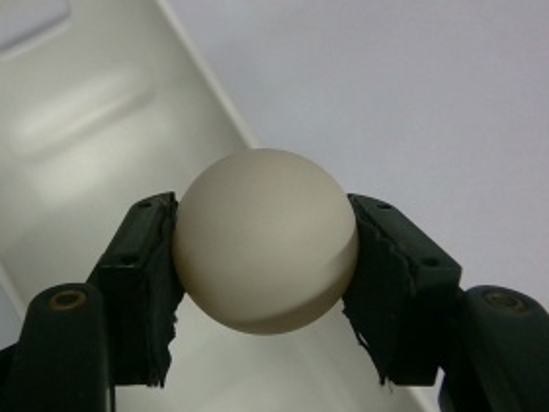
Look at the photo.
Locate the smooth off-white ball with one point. (x=262, y=239)
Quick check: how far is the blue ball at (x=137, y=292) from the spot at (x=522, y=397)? Not in view.
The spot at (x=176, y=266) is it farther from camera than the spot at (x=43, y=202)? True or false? False.
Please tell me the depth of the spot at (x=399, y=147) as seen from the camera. About 25.5 centimeters.
